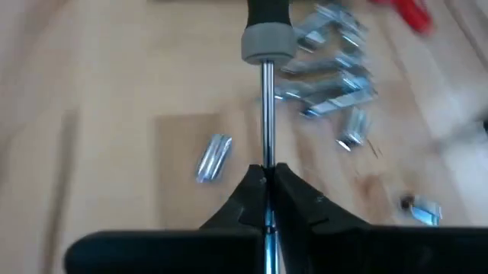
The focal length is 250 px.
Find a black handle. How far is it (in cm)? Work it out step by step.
Pixel: (268, 11)
Endpoints: (248, 13), (288, 11)
Span in pixels = sqrt((288 - 248)^2 + (13 - 11)^2) = 40 px
Physical span ≈ 1.5 cm
Distance from the camera = focal length * physical span / span in pixels = 250 * 1.5 / 40 = 9.4 cm
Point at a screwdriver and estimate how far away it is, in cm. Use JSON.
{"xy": [268, 41], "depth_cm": 9.0}
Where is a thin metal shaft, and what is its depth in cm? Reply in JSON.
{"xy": [271, 262], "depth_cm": 9.5}
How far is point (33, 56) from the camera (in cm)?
15.2
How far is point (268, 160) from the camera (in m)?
0.10
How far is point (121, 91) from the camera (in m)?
0.16
